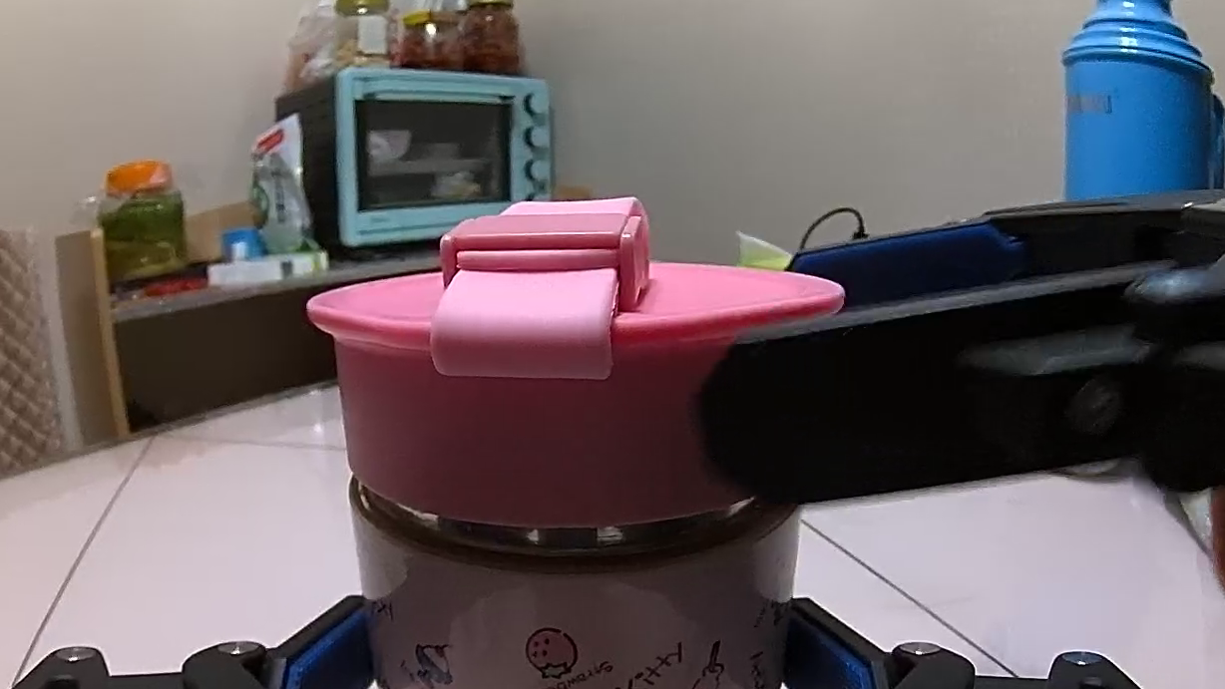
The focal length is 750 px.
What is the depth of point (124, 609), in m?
0.270
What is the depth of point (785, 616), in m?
0.114
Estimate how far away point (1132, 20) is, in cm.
34.3
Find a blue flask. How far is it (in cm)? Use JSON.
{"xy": [1148, 123], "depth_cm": 34.8}
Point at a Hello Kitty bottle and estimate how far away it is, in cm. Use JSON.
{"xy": [577, 599], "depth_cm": 9.2}
